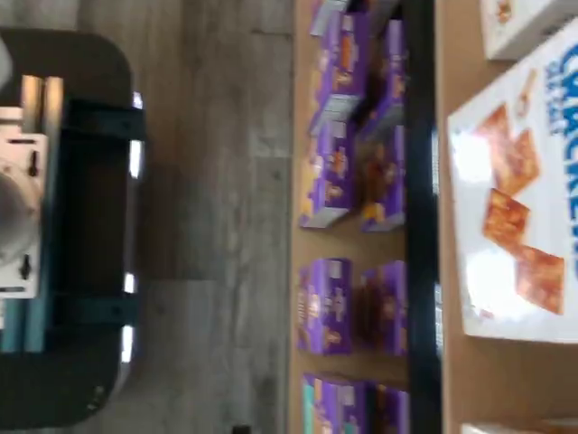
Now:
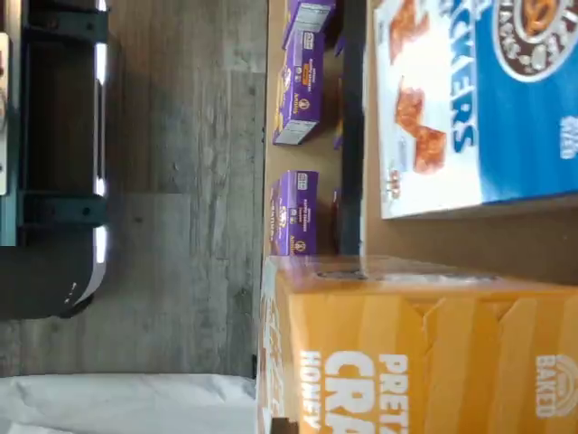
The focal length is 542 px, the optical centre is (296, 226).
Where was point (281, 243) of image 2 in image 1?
[312, 333]
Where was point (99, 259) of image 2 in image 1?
[125, 359]
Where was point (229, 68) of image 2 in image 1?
[254, 154]
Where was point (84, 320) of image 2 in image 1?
[101, 418]
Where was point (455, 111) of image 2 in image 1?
[577, 238]
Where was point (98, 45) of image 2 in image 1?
[133, 142]
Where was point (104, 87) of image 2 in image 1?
[136, 182]
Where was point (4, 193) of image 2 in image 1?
[33, 296]
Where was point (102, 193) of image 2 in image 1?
[131, 290]
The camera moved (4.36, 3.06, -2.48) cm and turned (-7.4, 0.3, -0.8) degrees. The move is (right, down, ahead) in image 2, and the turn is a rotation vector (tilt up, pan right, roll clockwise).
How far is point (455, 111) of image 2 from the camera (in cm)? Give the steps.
Match in image 1: (577, 238)
Lens distortion: small
With the camera's turn undone = (577, 238) rotated by (7.4, -0.3, 0.8) degrees = (575, 172)
Parallax in x = 575 - 455 = 120 px
Pixels from centre = 575 - 296 = 279 px
Depth = (focal length × move right - pixels from centre × move ahead) / parallax = (542 × 4.36 - 279 × (-2.48)) / 120 = (2363.12 - (-691.92)) / 120 = 3055.04 / 120 = 25.5 cm
